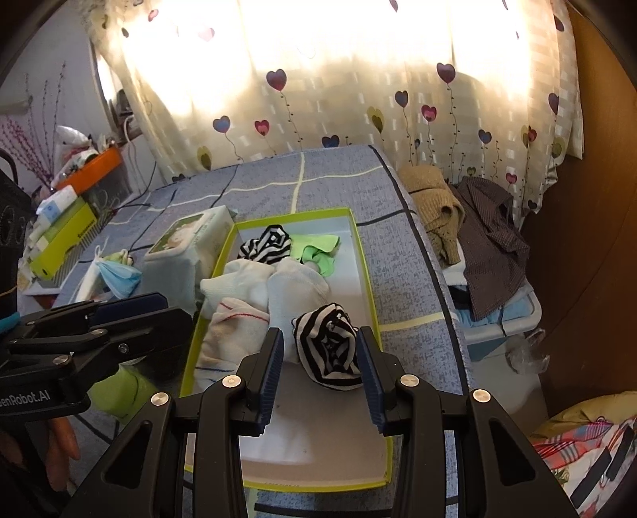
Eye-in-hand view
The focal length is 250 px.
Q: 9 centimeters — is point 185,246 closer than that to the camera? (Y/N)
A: N
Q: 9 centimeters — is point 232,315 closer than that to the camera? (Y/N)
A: N
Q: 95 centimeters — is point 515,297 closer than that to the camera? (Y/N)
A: Y
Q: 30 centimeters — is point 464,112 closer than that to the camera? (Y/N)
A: N
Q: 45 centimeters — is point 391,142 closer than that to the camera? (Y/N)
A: N
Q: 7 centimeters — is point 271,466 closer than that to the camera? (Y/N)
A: N
